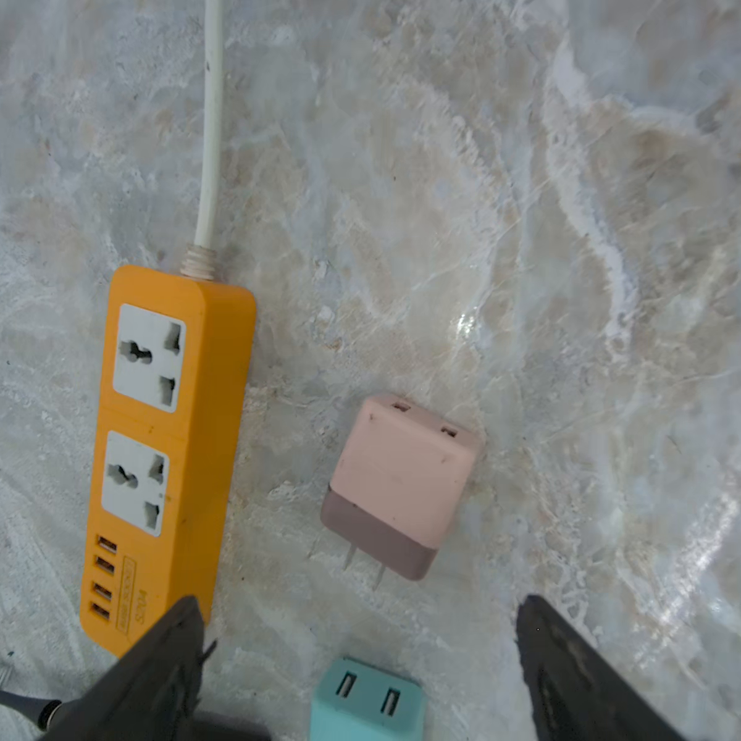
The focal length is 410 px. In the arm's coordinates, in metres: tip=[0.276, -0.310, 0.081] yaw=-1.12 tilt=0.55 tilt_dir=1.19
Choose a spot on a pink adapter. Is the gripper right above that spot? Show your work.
Pink adapter: pixel (397, 488)
Spot straight below the gripper: (410, 539)
Offset right in the image ≈ -0.004 m
Offset up in the image ≈ 0.014 m
Image right, in the arm's axes = (cos(yaw), sin(yaw)) = (cos(-1.12), sin(-1.12)) = (0.436, -0.900)
Image up, in the arm's axes = (-sin(yaw), cos(yaw)) = (0.900, 0.436)
Move = offset right × image right + offset up × image up = -0.004 × (0.436, -0.900) + 0.014 × (0.900, 0.436) = (0.011, 0.010) m
Goal = tip + move = (0.276, -0.310) + (0.011, 0.010) = (0.287, -0.300) m
Length of the move = √(0.011² + 0.010²) = 0.015 m
Lined up (within 0.02 m)? 0.015 < 0.02, so yes
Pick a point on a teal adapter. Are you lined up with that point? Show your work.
Teal adapter: pixel (365, 704)
Spot straight below the gripper: (410, 539)
Offset right in the image ≈ -0.020 m
Offset up in the image ≈ -0.066 m
Image right, in the arm's axes = (cos(yaw), sin(yaw)) = (cos(-1.12), sin(-1.12)) = (0.436, -0.900)
Image up, in the arm's axes = (-sin(yaw), cos(yaw)) = (0.900, 0.436)
Move = offset right × image right + offset up × image up = -0.020 × (0.436, -0.900) + (-0.066) × (0.900, 0.436) = (-0.068, -0.011) m
Goal = tip + move = (0.276, -0.310) + (-0.068, -0.011) = (0.208, -0.321) m
Length of the move = √((-0.068)² + (-0.011)²) = 0.069 m
Lined up (within 0.02 m)? 0.069 ≥ 0.02, so no
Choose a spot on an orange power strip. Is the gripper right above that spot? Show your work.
Orange power strip: pixel (170, 449)
Spot straight below the gripper: (410, 539)
Offset right in the image ≈ -0.095 m
Offset up in the image ≈ 0.019 m
Image right, in the arm's axes = (cos(yaw), sin(yaw)) = (cos(-1.12), sin(-1.12)) = (0.436, -0.900)
Image up, in the arm's axes = (-sin(yaw), cos(yaw)) = (0.900, 0.436)
Move = offset right × image right + offset up × image up = -0.095 × (0.436, -0.900) + 0.019 × (0.900, 0.436) = (-0.024, 0.094) m
Goal = tip + move = (0.276, -0.310) + (-0.024, 0.094) = (0.252, -0.216) m
Length of the move = √((-0.024)² + 0.094²) = 0.097 m
Lined up (within 0.02 m)? 0.097 ≥ 0.02, so no
